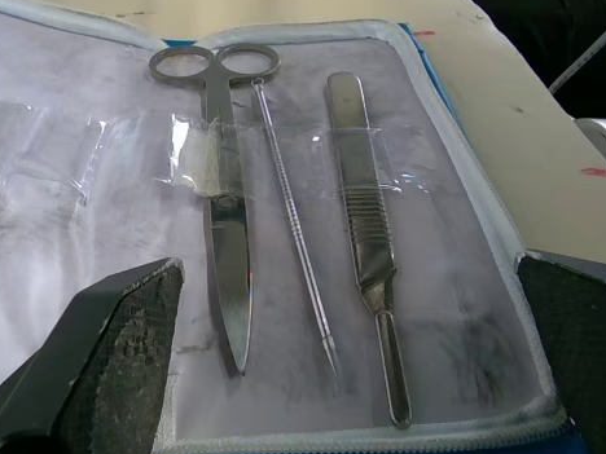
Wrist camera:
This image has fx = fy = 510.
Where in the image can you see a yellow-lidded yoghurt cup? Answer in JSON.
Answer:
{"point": null}
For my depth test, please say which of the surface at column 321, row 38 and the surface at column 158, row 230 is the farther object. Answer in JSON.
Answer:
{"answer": "surface at column 321, row 38"}
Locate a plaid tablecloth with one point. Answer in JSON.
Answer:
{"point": null}
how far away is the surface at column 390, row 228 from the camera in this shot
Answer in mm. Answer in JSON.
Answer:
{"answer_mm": 120}
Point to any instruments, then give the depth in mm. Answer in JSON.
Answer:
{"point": [293, 216], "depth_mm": 124}
